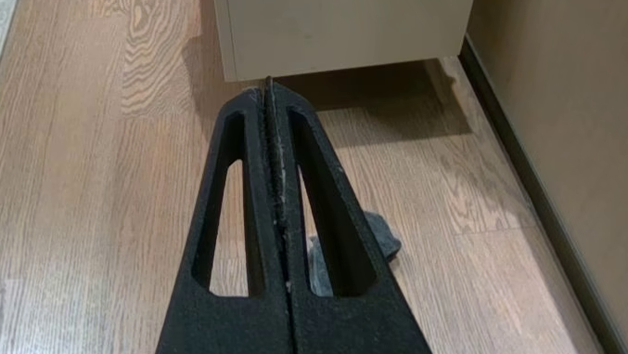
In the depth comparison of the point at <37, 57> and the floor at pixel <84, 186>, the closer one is the floor at pixel <84, 186>.
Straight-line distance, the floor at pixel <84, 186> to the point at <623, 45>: 30.4 inches.
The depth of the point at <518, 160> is 38.9 inches.
